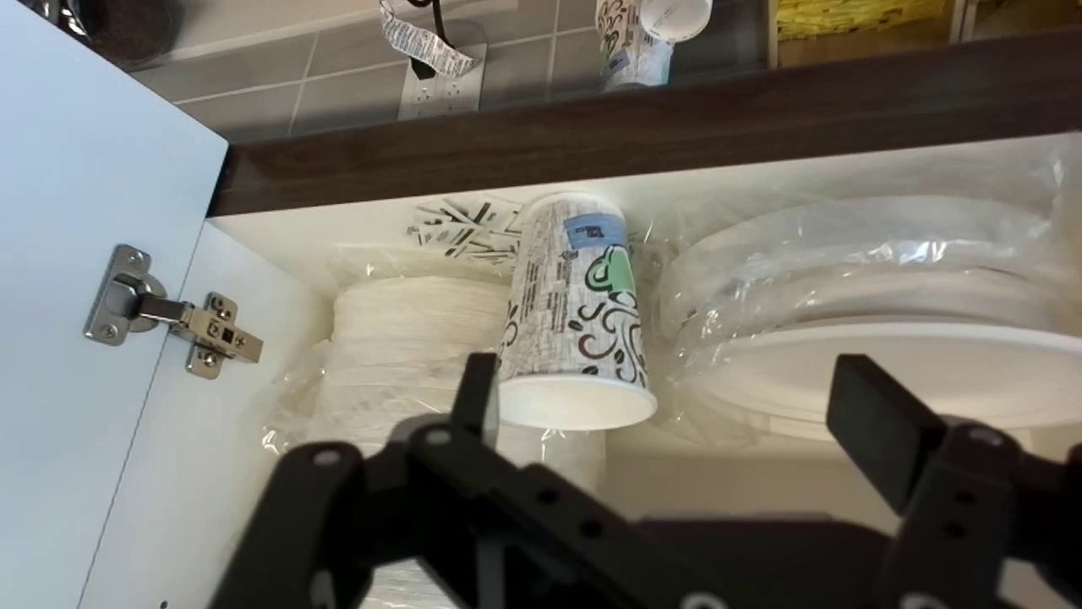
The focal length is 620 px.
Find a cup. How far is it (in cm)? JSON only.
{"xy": [575, 305], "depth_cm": 30.3}
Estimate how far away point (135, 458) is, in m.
0.355
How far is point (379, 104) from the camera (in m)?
0.892
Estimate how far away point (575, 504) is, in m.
0.089
